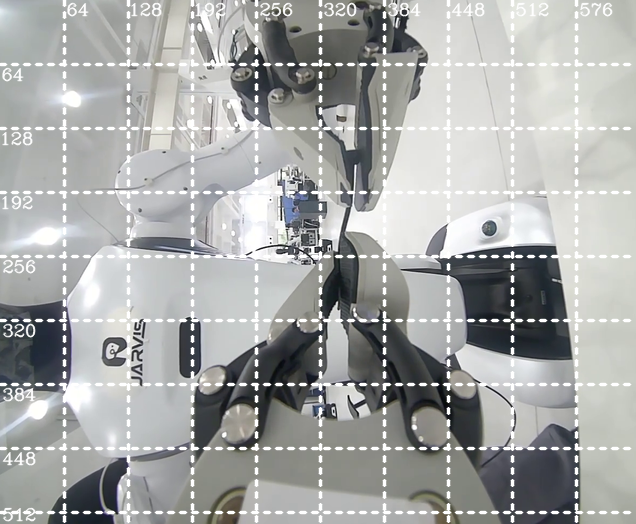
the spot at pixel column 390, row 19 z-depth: 10.5 cm
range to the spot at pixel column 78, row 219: 339.4 cm
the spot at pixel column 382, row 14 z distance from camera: 10.3 cm
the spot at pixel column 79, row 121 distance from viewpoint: 338.1 cm
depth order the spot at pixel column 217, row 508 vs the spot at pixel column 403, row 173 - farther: the spot at pixel column 403, row 173
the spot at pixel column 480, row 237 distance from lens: 74.7 cm
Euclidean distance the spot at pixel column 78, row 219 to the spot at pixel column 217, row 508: 462.0 cm
